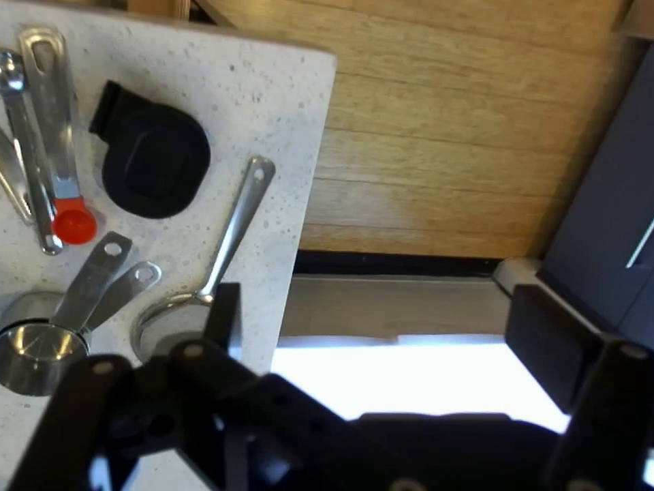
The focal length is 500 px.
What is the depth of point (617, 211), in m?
1.349
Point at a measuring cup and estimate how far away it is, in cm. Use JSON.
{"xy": [37, 358], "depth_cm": 30.2}
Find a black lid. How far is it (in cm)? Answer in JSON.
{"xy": [156, 161], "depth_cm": 27.3}
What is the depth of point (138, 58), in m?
0.258
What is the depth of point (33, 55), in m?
0.244
